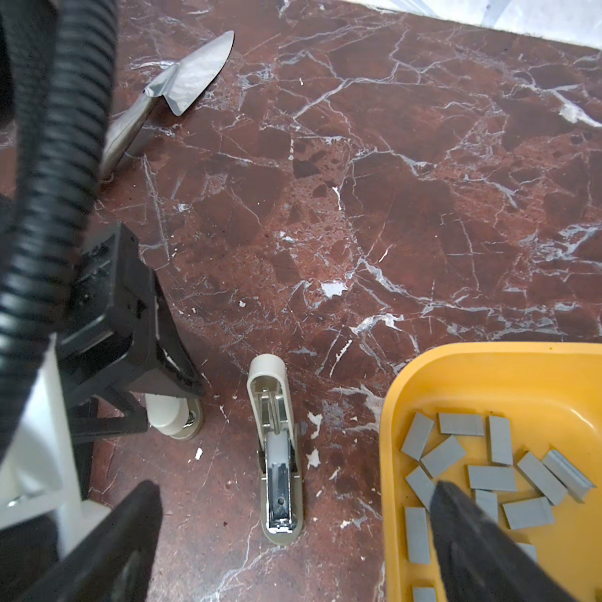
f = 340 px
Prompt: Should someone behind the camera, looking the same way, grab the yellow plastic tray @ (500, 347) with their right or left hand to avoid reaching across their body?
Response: right

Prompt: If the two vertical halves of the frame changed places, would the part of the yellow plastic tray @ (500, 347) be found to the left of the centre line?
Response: yes

